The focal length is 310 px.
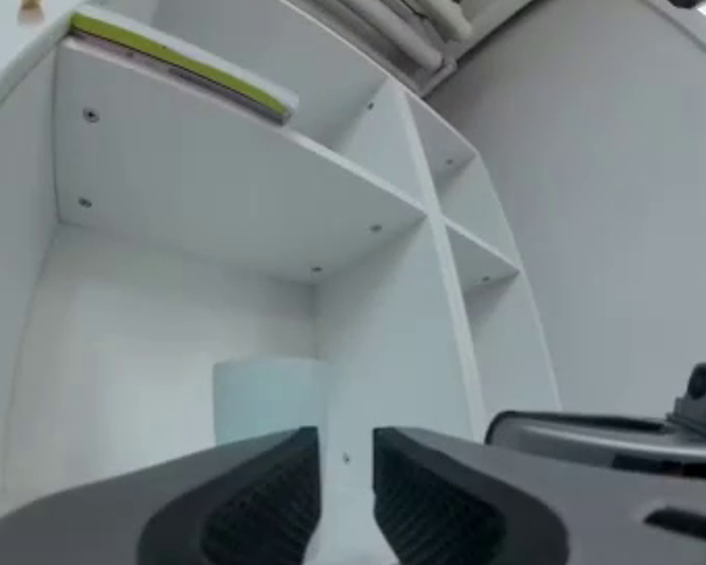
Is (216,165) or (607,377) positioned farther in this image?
(607,377)

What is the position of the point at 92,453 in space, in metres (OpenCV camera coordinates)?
(-0.265, 0.176, 0.240)

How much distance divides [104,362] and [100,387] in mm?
27

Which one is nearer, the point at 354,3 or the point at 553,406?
the point at 553,406

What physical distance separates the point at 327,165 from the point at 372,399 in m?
0.272

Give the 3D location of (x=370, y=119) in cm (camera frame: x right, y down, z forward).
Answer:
(3.1, -28.7, 51.3)

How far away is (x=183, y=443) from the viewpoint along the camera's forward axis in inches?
12.08

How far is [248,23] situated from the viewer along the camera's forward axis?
0.381 metres

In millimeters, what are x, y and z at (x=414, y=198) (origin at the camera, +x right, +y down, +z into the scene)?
(78, -107, 388)

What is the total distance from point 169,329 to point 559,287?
2.953ft

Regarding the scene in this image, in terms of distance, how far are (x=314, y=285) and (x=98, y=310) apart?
31.3cm

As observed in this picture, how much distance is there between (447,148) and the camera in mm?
644

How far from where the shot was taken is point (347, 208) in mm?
341

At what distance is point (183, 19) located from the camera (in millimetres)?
352

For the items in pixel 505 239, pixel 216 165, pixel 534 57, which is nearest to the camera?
pixel 216 165

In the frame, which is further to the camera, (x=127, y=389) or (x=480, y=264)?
(x=480, y=264)

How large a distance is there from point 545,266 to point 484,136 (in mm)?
569

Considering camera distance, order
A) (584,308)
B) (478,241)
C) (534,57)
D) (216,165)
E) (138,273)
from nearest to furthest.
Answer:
(216,165) < (138,273) < (478,241) < (584,308) < (534,57)

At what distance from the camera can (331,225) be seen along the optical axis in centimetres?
36.6

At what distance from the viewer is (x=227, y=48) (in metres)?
0.411

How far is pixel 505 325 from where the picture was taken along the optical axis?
53.8cm

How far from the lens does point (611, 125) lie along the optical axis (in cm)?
71.3

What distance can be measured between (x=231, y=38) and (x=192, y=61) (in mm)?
313
